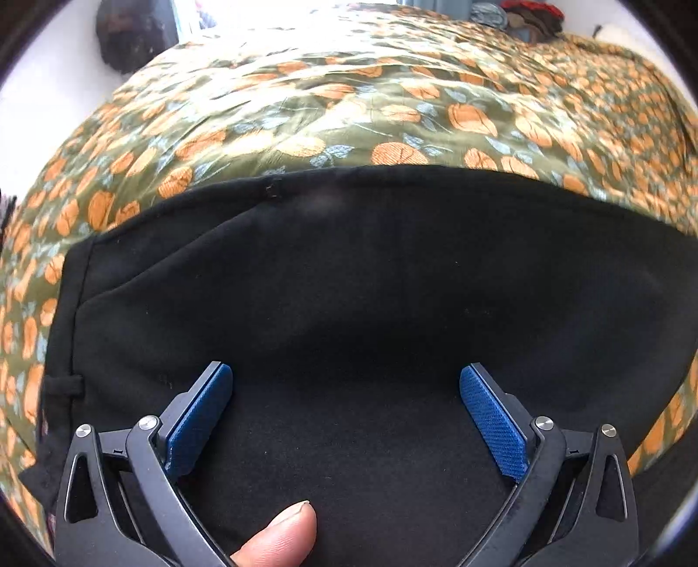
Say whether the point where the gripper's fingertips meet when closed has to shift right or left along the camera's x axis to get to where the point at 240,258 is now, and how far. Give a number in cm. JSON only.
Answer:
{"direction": "left", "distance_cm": 4.9}

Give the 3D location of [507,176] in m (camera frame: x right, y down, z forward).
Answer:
(0.105, -0.072, 0.142)

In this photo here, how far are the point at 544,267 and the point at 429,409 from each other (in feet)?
0.33

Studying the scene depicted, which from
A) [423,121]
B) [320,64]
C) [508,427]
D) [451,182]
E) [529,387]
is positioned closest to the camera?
[508,427]

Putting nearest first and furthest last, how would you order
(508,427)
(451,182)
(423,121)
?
(508,427), (451,182), (423,121)

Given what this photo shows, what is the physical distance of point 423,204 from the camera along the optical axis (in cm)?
13.2

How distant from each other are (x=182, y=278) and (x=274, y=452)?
0.09m

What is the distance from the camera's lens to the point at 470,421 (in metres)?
0.09

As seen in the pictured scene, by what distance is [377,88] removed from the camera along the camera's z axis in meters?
0.20

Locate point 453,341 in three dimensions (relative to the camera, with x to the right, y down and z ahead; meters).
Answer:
(0.045, 0.022, 0.105)

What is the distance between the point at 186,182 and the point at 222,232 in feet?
0.21

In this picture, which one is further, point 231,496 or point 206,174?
point 206,174

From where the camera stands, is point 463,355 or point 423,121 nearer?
point 463,355

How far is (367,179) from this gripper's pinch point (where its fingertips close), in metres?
0.10

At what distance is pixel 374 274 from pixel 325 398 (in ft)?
0.18

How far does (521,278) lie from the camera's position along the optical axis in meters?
0.12

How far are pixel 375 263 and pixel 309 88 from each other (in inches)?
8.32

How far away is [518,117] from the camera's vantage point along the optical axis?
0.20 m

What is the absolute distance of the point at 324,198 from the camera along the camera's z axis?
0.14m

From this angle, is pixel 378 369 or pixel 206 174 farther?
pixel 206 174

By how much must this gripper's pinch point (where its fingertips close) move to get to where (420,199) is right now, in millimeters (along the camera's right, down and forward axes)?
(40, -81, 3)

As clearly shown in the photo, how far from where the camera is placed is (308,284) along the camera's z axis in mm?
112

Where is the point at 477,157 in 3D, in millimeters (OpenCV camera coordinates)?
(95, -94, 160)

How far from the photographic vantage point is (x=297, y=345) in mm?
105

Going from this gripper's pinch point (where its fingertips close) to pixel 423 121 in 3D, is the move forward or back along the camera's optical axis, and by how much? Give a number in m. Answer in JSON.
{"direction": "forward", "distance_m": 0.047}

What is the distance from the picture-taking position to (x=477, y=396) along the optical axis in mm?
90

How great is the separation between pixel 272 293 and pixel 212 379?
4.4 centimetres
